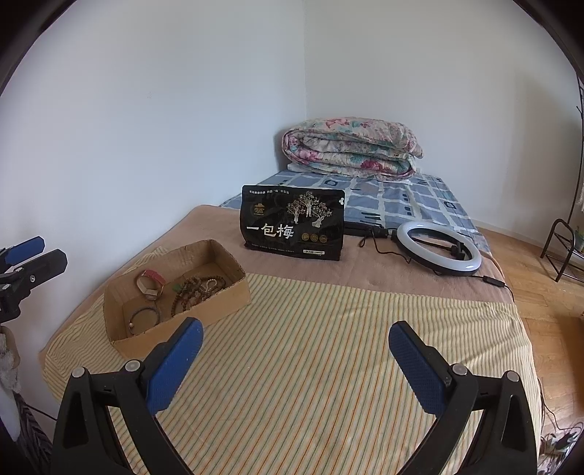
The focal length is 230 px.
To place the cardboard box at pixel (203, 258) at the black snack bag at pixel (292, 221), which direction across the image would it travel, left or right?
Answer: Right.
Is the black snack bag at pixel (292, 221) more than 23cm wide from edge to edge? Reply YES or NO.
Answer: NO.
